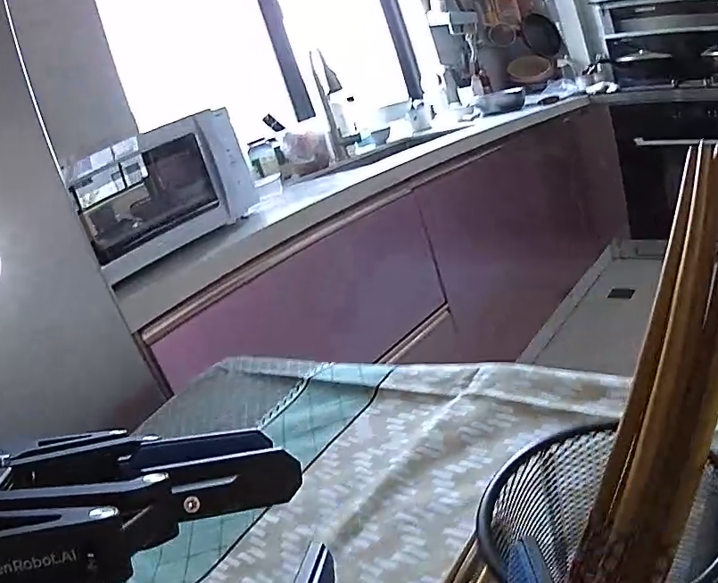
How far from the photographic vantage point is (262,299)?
94.9cm

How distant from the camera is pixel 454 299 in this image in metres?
1.390

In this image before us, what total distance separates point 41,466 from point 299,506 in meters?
0.208

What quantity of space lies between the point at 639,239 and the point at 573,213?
448mm

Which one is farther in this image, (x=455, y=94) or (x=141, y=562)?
(x=455, y=94)

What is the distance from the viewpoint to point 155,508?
14.1 centimetres

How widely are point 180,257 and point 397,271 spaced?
0.476 m

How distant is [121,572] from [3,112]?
65.3cm

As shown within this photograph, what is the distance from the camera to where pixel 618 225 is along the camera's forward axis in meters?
2.288

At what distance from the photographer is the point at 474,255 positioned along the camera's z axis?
147.1 cm

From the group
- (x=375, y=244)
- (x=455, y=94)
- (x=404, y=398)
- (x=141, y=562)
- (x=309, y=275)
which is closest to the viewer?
(x=141, y=562)

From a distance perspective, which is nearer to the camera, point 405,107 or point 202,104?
point 202,104

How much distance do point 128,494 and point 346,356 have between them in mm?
963

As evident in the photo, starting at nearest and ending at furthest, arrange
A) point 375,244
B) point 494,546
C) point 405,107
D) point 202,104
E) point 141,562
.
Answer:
1. point 494,546
2. point 141,562
3. point 375,244
4. point 202,104
5. point 405,107

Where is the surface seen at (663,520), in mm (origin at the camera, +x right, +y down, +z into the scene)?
(102, 73, 151)

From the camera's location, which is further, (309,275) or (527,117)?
(527,117)

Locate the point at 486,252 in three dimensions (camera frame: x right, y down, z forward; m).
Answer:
(0.355, -0.116, 1.527)

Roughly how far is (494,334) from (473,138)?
567 millimetres

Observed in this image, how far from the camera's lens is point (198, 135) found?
40.64 inches

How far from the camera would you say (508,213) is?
1.644 metres

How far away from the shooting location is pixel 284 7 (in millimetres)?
1887

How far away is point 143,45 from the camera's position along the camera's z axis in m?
1.447

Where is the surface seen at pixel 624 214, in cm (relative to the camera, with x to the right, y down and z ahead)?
(116.2, -39.5, 224.9)
